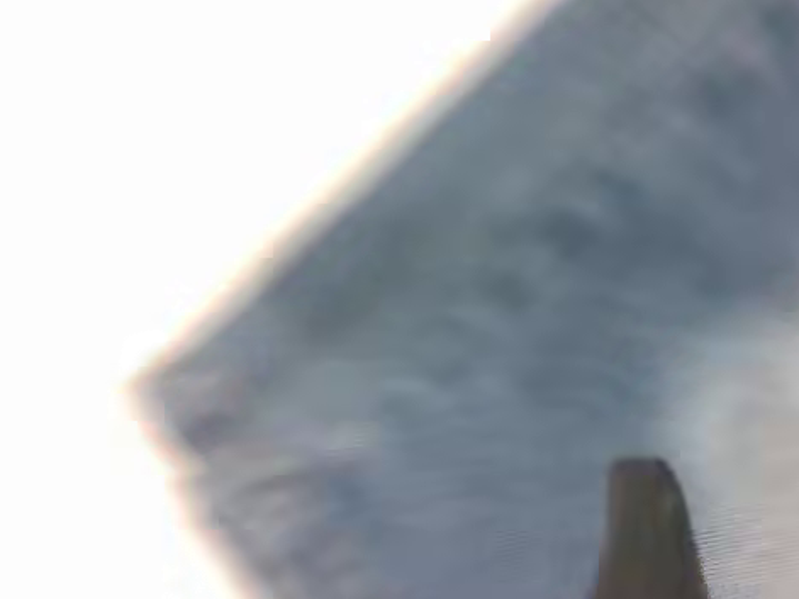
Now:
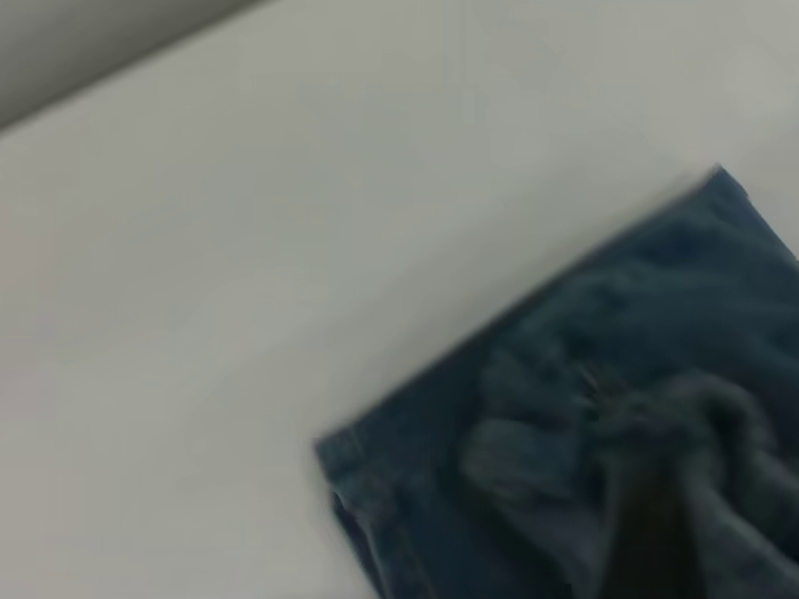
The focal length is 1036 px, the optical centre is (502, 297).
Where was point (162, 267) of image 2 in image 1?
out of view
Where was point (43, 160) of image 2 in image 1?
out of view
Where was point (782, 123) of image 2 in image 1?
out of view
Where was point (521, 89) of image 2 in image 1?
out of view
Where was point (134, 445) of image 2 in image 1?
out of view
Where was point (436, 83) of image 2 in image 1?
out of view
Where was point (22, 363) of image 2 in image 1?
out of view
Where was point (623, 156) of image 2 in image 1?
out of view
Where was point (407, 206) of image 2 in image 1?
out of view
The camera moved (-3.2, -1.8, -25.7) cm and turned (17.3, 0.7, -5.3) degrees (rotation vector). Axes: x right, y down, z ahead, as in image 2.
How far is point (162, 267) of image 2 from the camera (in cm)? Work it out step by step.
In image 1: out of view, so can't triangulate
Estimated depth ≈ 44.8 cm
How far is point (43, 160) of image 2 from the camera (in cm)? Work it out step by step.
In image 1: out of view, so can't triangulate
Estimated depth ≈ 46.7 cm
